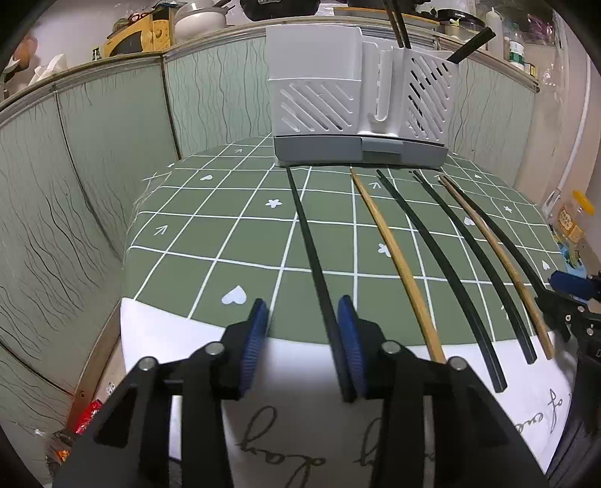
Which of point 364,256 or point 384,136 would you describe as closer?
point 364,256

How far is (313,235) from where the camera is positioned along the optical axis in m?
0.175

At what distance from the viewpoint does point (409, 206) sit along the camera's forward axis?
0.198 m

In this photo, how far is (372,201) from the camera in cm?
19.9

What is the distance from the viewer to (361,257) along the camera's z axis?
0.516ft

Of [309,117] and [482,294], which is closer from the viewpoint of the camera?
[482,294]

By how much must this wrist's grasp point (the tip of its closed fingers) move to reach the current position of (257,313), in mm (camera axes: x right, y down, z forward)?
(-21, -4, -21)

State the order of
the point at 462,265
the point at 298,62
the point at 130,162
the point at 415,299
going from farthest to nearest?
the point at 130,162
the point at 298,62
the point at 462,265
the point at 415,299

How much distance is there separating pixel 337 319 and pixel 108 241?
0.695 metres

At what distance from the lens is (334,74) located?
20.8 cm

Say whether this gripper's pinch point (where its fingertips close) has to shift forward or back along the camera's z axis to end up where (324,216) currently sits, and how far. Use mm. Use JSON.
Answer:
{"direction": "forward", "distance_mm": 61}

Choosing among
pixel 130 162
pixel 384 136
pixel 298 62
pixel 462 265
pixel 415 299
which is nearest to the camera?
pixel 415 299

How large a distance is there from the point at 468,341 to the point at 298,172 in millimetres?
235

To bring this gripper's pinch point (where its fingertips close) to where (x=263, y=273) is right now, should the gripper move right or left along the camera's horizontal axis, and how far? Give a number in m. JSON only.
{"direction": "left", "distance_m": 0.024}

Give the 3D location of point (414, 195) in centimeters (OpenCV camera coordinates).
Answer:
(12.1, -5.8, 22.0)

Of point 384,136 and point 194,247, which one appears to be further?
point 384,136

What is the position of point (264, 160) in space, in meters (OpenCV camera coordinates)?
(-0.050, -0.122, 0.295)

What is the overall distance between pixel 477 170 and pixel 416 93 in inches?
7.92

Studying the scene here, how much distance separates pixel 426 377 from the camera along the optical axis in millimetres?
63

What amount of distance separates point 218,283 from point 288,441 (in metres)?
0.103

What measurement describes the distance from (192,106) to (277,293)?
0.813m

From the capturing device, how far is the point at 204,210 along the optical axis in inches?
8.13

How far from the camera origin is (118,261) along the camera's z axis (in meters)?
0.545

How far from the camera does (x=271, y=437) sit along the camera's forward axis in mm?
76

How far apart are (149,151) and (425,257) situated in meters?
0.838

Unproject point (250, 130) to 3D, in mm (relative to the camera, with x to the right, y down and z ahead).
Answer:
(-169, -400, 683)

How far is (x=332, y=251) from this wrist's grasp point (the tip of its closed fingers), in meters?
0.051
